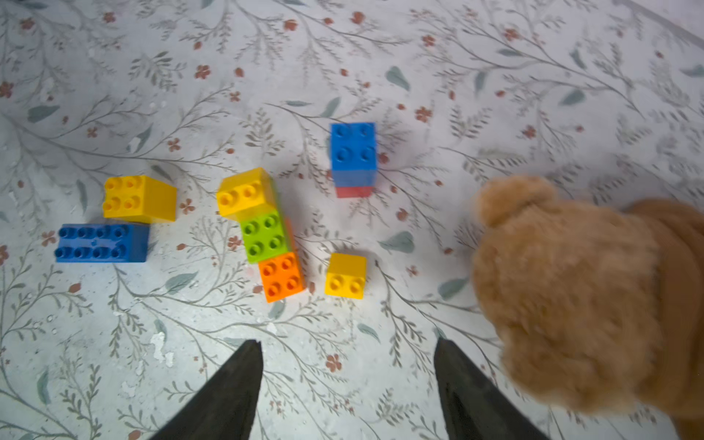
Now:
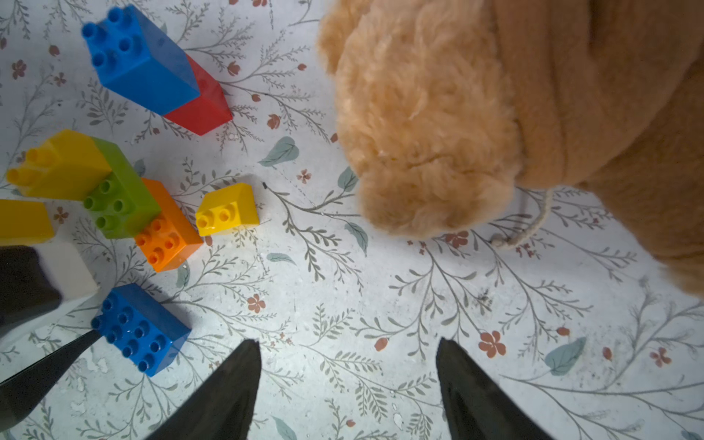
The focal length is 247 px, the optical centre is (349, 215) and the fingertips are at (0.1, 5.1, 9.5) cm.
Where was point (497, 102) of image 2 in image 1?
[645, 346]
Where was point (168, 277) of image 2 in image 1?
[263, 304]
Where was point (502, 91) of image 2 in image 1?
[653, 340]
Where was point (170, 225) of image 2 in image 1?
[295, 269]
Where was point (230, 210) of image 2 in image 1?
[360, 284]
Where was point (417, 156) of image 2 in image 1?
[570, 349]
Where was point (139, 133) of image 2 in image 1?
[285, 171]
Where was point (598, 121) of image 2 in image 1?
out of view
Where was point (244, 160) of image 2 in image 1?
[366, 234]
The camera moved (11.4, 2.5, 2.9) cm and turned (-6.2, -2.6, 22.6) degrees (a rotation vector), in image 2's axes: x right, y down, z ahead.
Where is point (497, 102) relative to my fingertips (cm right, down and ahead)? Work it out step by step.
Match in image 1: (645, 346)
Lens distortion: small
With the camera's turn undone = (645, 346) rotated by (6.2, 2.6, -22.6) degrees = (690, 194)
Parallax in x = 690 − 497 = 193 px
Pixels from centre = 690 − 349 = 341 px
Depth = (focal length × move right − pixels from centre × move ahead) / parallax = (247 × 11.4 − 341 × 2.9) / 193 = (2815.8 − 988.9) / 193 = 1826.9 / 193 = 9.5 cm
Right of the camera ≈ 5.7 cm
Down from the camera ≈ -4.1 cm
Offset = (right, down, depth) − fingertips = (5.7, -4.1, 9.5) − (0.1, 5.1, 9.5) = (5.6, -9.2, 0.0) cm
Would closing now pinch that exact spot? no
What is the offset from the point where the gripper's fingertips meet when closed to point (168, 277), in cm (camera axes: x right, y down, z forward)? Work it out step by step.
Match in image 1: (263, 304)
Lens distortion: small
With the camera's turn undone = (263, 304) rotated by (6.2, 2.6, -22.6) degrees = (312, 297)
Parallax in x = 312 − 168 = 144 px
Pixels from centre = 312 − 349 = -37 px
Depth = (focal length × move right − pixels from centre × move ahead) / parallax = (247 × 11.4 − (-37) × 2.9) / 144 = (2815.8 − (-107.3)) / 144 = 2923.1 / 144 = 20.3 cm
Right of the camera ≈ -14.9 cm
Down from the camera ≈ 4.8 cm
Offset = (right, down, depth) − fingertips = (-14.9, 4.8, 20.3) − (0.1, 5.1, 9.5) = (-15.0, -0.3, 10.8) cm
Would closing now pinch that exact spot? no
